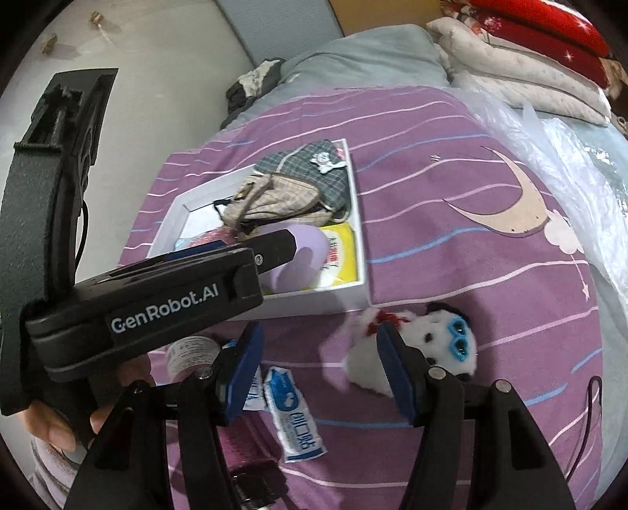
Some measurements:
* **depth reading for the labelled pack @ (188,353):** 16.3 cm.
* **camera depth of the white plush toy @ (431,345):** 11.0 cm.
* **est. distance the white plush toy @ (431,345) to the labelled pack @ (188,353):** 17.4 cm.
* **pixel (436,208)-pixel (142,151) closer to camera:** Pixel (436,208).
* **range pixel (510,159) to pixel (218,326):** 34.1 cm.
